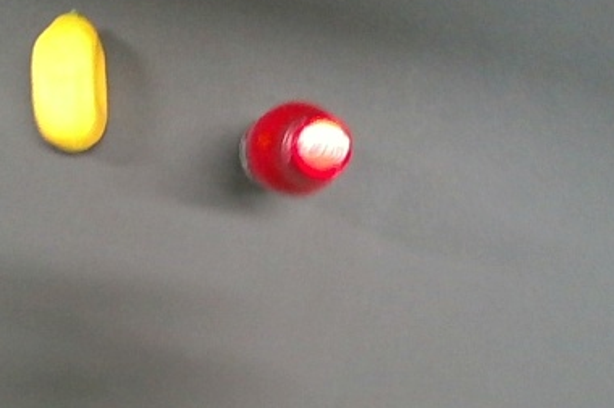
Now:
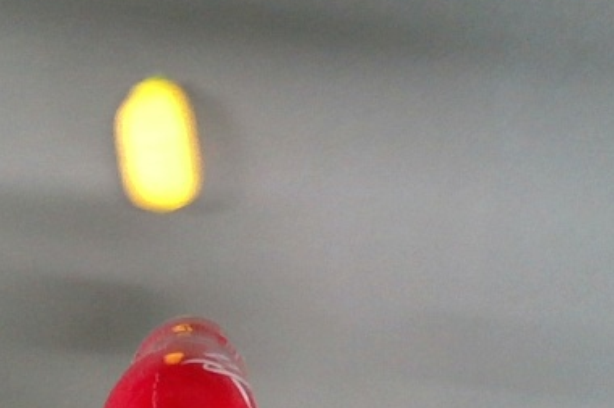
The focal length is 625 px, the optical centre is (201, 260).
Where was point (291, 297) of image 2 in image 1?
[193, 263]
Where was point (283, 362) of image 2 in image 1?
[179, 332]
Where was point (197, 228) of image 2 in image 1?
[103, 180]
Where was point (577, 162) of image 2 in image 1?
[484, 155]
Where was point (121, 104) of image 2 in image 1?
[39, 43]
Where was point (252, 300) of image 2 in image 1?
[153, 263]
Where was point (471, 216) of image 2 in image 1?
[378, 198]
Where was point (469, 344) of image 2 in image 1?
[370, 331]
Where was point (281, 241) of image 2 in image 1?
[188, 203]
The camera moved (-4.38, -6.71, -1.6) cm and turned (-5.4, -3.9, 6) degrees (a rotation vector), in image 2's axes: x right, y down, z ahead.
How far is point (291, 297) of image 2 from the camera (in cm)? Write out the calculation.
Match in image 1: (193, 263)
Lens distortion: small
Corrected for the turn = (193, 263) rotated by (5.4, 3.9, -6) degrees = (233, 203)
Shift in y = 203 - 297 = -94 px
Pixels from centre = 203 - 260 = -57 px
Depth = (focal length * move down - pixels from centre * move ahead) / shift = (625 * (-6.71) - (-57) * (-1.6)) / (-94) = (-4193.75 - 91.2) / (-94) = -4284.95 / (-94) = 45.6 cm
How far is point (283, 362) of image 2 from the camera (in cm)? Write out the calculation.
Match in image 1: (179, 332)
Lens distortion: small
Corrected for the turn = (179, 332) rotated by (5.4, 3.9, -6) degrees = (226, 273)
Shift in y = 273 - 362 = -89 px
Pixels from centre = 273 - 260 = 13 px
Depth = (focal length * move down - pixels from centre * move ahead) / shift = (625 * (-6.71) - 13 * (-1.6)) / (-89) = (-4193.75 - (-20.8)) / (-89) = -4172.95 / (-89) = 46.9 cm
